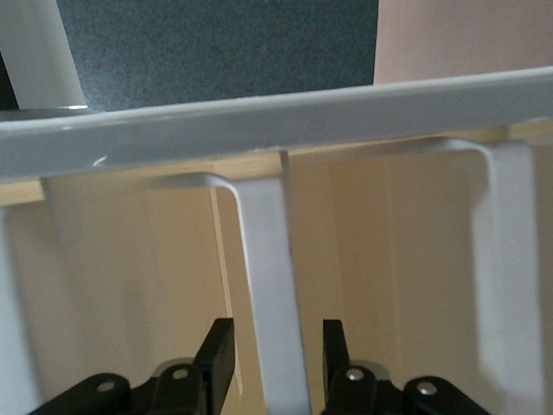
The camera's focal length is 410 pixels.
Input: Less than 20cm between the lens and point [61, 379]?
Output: Yes.
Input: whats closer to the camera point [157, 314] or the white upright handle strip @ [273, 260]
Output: The white upright handle strip @ [273, 260].
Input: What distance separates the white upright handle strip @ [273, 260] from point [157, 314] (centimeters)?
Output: Roughly 9.9cm.
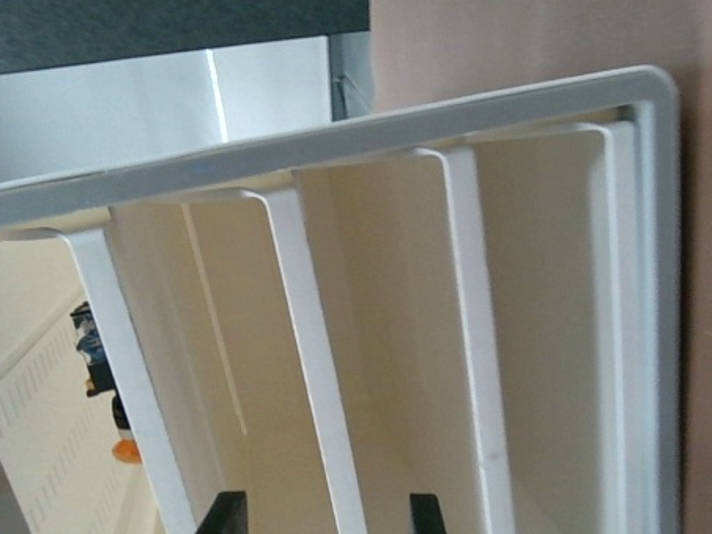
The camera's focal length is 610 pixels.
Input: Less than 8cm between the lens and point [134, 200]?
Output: No.
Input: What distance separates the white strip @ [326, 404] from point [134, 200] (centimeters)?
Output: Roughly 10.3cm.
